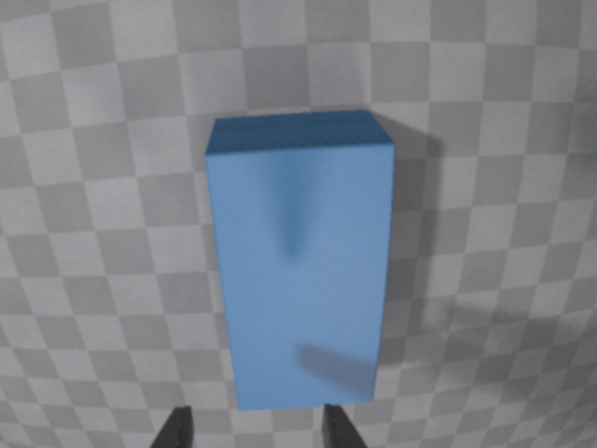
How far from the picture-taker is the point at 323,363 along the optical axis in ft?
0.575

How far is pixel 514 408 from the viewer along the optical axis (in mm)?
265

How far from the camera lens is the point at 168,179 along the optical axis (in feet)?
0.584

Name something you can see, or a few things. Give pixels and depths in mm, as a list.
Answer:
- block (303, 253): 151 mm

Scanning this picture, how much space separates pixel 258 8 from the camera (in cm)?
15.1

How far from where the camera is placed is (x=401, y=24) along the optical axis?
0.516 feet

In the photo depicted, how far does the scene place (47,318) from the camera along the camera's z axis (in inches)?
8.12

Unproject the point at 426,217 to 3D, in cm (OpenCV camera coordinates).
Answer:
(5.4, -0.3, 19.5)

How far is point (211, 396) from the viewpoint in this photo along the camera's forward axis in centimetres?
23.6

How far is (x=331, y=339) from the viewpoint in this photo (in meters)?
0.170
